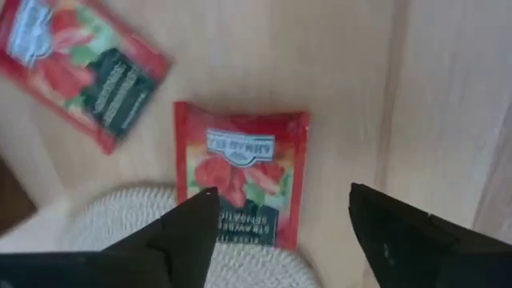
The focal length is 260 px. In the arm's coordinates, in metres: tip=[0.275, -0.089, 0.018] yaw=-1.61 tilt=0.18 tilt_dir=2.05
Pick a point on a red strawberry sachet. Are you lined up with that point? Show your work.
Red strawberry sachet: at (241, 151)
Where the gripper would land: (286, 162)
Offset right in the picture ≈ -0.023 m
Offset up in the picture ≈ 0.005 m
Picture right, in the arm's axes = (cos(yaw), sin(yaw)) = (cos(-1.61), sin(-1.61)) = (-0.039, -0.999)
Picture up, in the arm's axes = (-sin(yaw), cos(yaw)) = (0.999, -0.039)
Move = offset right * picture right + offset up * picture up = -0.023 * (-0.039, -0.999) + 0.005 * (0.999, -0.039) = (0.006, 0.023) m
Goal = tip + move = (0.275, -0.089) + (0.006, 0.023) = (0.281, -0.066) m
Distance to move = sqrt(0.006^2 + 0.023^2) = 0.024 m
Lined up (within 0.02 m)? 0.024 >= 0.02, so no
